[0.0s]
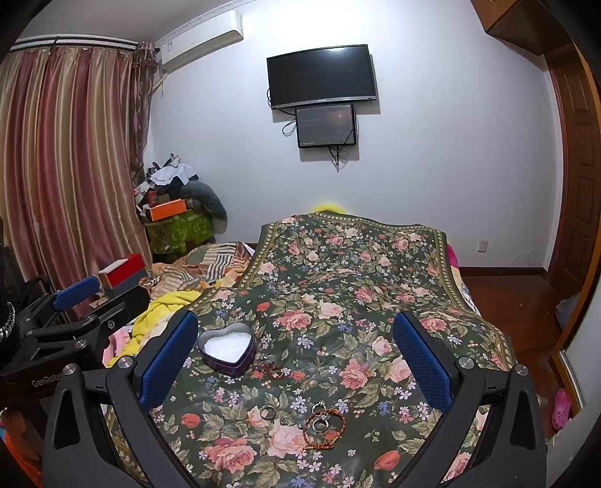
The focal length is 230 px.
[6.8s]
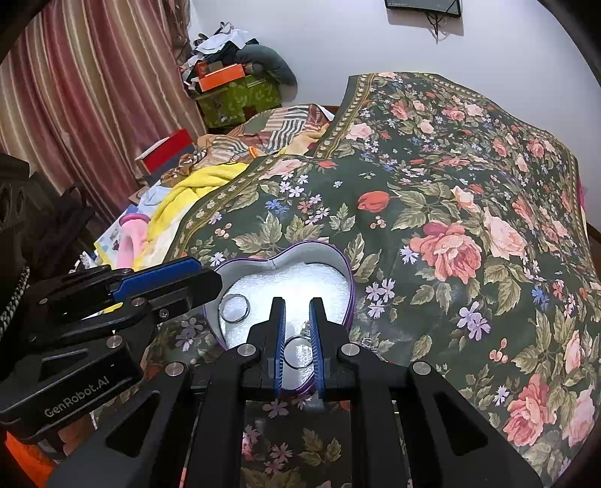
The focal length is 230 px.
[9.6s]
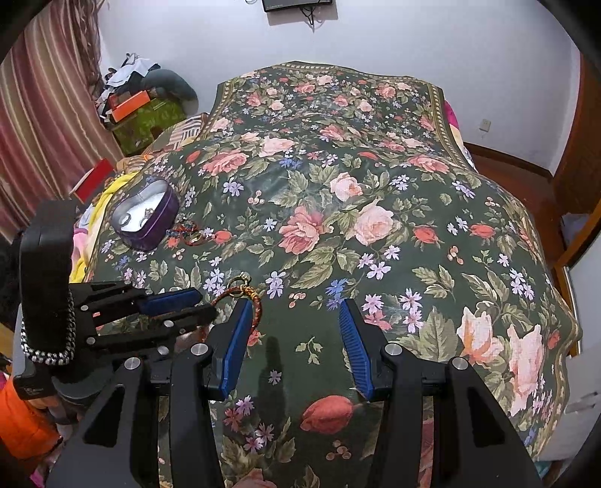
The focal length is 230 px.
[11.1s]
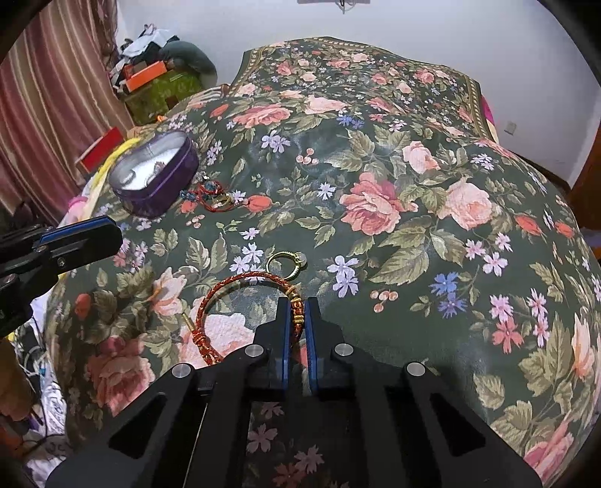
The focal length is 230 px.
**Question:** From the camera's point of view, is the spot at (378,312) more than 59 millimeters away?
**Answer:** Yes

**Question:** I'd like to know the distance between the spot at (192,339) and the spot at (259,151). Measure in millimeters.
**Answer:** 161

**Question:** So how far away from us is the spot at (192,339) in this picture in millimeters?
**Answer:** 119

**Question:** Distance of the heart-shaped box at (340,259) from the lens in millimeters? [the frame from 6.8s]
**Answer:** 148

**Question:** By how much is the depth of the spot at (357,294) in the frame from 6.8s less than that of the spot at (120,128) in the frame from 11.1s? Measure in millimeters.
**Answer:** 1028

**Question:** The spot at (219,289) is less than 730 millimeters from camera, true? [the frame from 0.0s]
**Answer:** Yes

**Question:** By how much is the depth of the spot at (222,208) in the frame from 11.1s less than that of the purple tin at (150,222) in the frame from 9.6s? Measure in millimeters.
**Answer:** 47

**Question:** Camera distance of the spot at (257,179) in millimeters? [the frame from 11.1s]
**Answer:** 190

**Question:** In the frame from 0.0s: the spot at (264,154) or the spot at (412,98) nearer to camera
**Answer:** spot at (412,98)

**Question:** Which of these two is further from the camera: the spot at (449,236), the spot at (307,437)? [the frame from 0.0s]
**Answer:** spot at (449,236)

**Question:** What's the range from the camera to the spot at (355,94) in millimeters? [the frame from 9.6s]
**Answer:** 534

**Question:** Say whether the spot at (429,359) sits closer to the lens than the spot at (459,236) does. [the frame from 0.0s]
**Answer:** Yes

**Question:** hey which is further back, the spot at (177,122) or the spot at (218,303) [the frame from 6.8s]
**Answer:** spot at (177,122)

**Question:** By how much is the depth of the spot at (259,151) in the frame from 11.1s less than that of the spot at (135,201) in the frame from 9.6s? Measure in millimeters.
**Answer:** 75

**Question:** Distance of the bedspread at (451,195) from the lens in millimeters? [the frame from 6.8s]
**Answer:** 173

